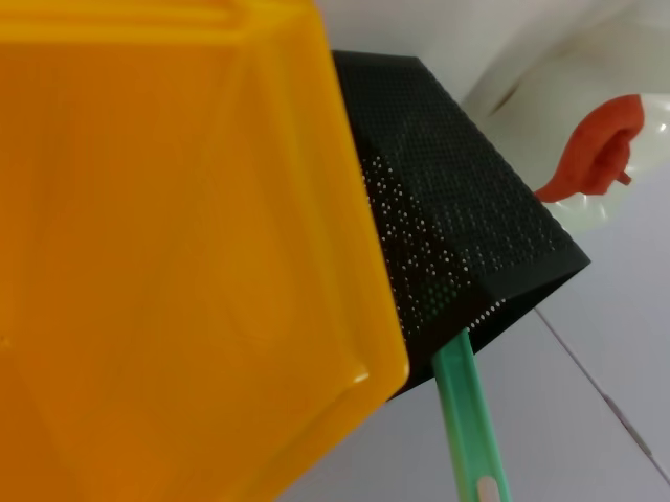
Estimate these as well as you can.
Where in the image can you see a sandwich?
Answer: I can't see the sandwich here.
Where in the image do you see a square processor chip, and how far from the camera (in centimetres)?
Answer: The camera can't see the square processor chip from here.
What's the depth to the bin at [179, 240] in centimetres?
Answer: 14.9 cm.
